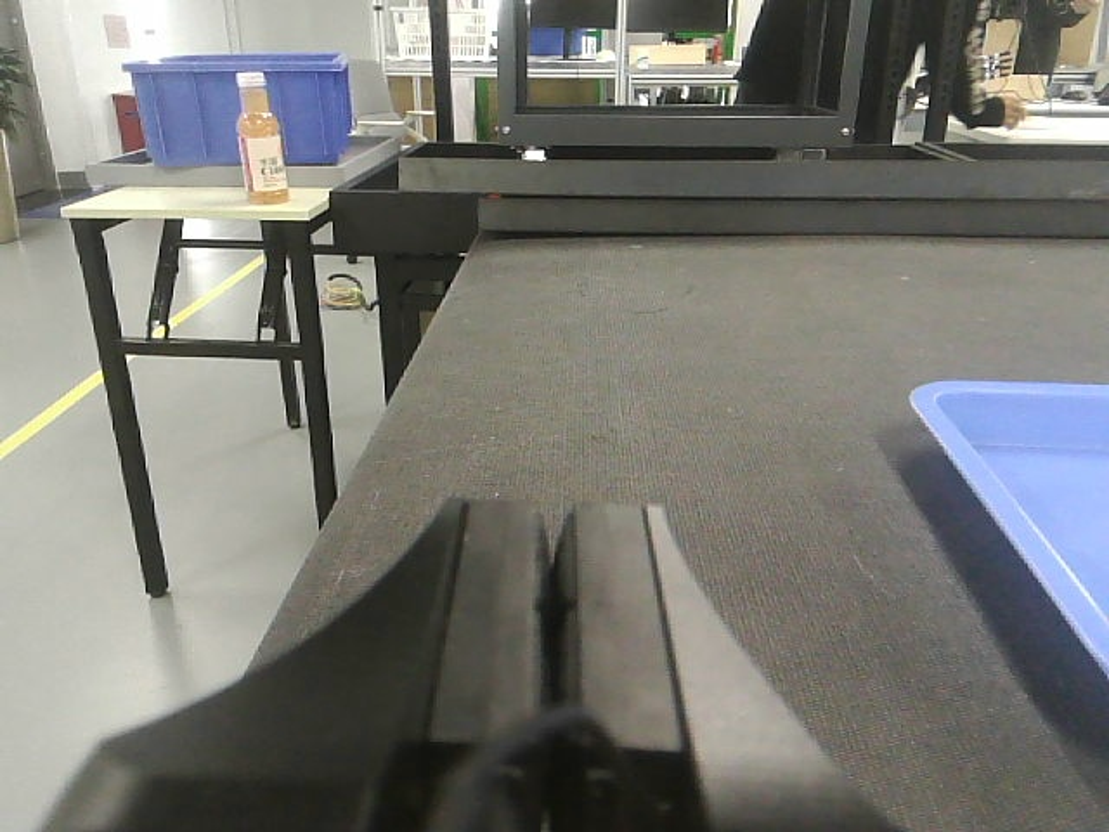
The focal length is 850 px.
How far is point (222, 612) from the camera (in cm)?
161.2
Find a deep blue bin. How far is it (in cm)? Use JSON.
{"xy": [194, 118], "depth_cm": 128.4}
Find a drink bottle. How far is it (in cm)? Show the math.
Pixel: (260, 139)
Endpoints: (250, 75), (269, 203)
Size in the image = √((269 − 250)² + (203 − 75)²) = 129 px
Actual size ≈ 16.7 cm
Depth = focal length × actual size ÷ size in the image = 850 × 16.7 ÷ 129 = 110.0 cm
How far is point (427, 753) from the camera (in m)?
0.07
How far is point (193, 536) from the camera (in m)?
1.85
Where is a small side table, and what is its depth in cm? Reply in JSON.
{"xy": [189, 205], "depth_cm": 122.5}
